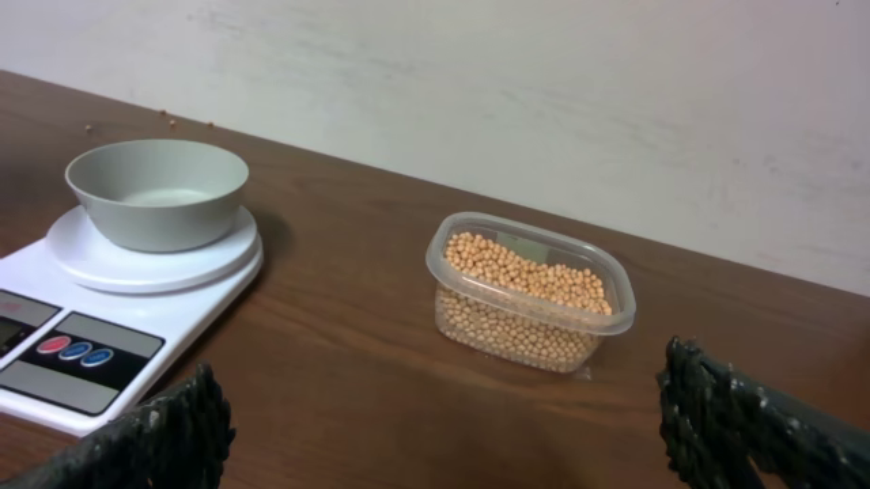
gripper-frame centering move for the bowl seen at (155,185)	0.239 metres left and 0.041 metres down
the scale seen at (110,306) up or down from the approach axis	down
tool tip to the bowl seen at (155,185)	0.378 metres
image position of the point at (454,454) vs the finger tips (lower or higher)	lower
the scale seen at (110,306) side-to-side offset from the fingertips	0.211 metres left
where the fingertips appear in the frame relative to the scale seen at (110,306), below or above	below
